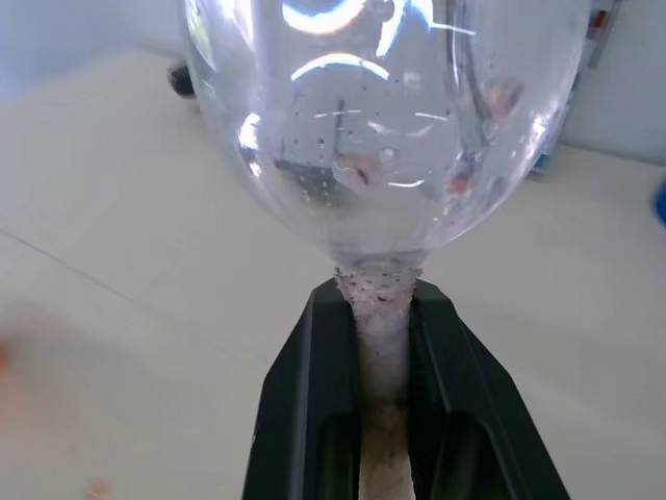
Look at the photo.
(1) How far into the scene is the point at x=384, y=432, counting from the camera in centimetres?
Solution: Approximately 7.2 centimeters.
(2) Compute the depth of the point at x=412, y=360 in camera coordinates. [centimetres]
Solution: About 7.0 centimeters from the camera.
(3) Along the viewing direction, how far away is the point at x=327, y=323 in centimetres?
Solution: The point at x=327, y=323 sits about 6.9 centimeters away.
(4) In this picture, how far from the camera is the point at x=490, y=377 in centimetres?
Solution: Estimated at 6.3 centimeters.
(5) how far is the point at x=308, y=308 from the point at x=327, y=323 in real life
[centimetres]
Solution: Close to 0.5 centimeters.
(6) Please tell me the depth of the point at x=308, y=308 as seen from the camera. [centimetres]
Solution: I'd say 7.3 centimeters.
